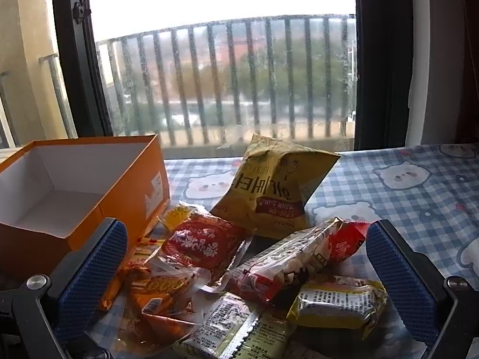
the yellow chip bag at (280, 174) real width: 0.103 metres
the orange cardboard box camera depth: 0.440 metres
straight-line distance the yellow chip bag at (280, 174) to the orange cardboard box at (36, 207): 0.464 metres
